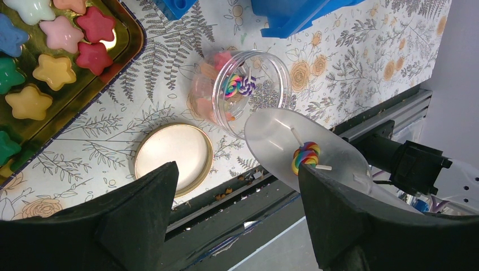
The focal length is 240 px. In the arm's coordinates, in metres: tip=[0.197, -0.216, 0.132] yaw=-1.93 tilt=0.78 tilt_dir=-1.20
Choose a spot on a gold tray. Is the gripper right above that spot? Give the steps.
Gold tray: at (30, 132)
Spot straight below the gripper: (165, 119)
Error right in the image ≈ -0.103 m
Error up in the image ≈ 0.010 m, ignoring height (the point only appears below the landing spot because of the viewpoint)
Image right, in the arm's axes = (cos(yaw), sin(yaw)) = (cos(-1.93), sin(-1.93)) = (-0.352, -0.936)
Image up, in the arm's axes = (-sin(yaw), cos(yaw)) = (0.936, -0.352)
Move = error right × image right + error up × image up = -0.103 × (-0.352, -0.936) + 0.010 × (0.936, -0.352) = (0.046, 0.093) m
Target = tip + move = (0.197, -0.216) + (0.046, 0.093) = (0.243, -0.123) m
Distance to move = √(0.046² + 0.093²) = 0.104 m
Lined up (within 0.02 m)? 0.104 ≥ 0.02, so no
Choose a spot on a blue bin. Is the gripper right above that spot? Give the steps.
Blue bin: at (291, 14)
Spot straight below the gripper: (165, 119)
Error right in the image ≈ 0.097 m
Error up in the image ≈ 0.094 m
Image right, in the arm's axes = (cos(yaw), sin(yaw)) = (cos(-1.93), sin(-1.93)) = (-0.352, -0.936)
Image up, in the arm's axes = (-sin(yaw), cos(yaw)) = (0.936, -0.352)
Move = error right × image right + error up × image up = 0.097 × (-0.352, -0.936) + 0.094 × (0.936, -0.352) = (0.054, -0.124) m
Target = tip + move = (0.197, -0.216) + (0.054, -0.124) = (0.251, -0.340) m
Distance to move = √(0.054² + (-0.124)²) = 0.135 m
Lined up (within 0.02 m)? 0.135 ≥ 0.02, so no
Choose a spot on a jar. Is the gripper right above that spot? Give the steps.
Jar: at (240, 83)
Spot straight below the gripper: (165, 119)
Error right in the image ≈ 0.078 m
Error up in the image ≈ 0.030 m
Image right, in the arm's axes = (cos(yaw), sin(yaw)) = (cos(-1.93), sin(-1.93)) = (-0.352, -0.936)
Image up, in the arm's axes = (-sin(yaw), cos(yaw)) = (0.936, -0.352)
Move = error right × image right + error up × image up = 0.078 × (-0.352, -0.936) + 0.030 × (0.936, -0.352) = (0.001, -0.084) m
Target = tip + move = (0.197, -0.216) + (0.001, -0.084) = (0.198, -0.300) m
Distance to move = √(0.001² + (-0.084)²) = 0.084 m
Lined up (within 0.02 m)? 0.084 ≥ 0.02, so no
